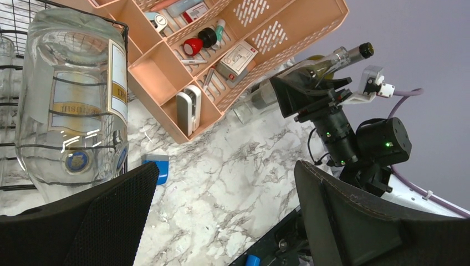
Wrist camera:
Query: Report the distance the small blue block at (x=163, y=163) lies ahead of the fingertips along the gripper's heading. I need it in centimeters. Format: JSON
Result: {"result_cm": 15.4}
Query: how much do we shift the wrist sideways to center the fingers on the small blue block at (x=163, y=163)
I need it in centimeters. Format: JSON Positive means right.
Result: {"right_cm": -12.1}
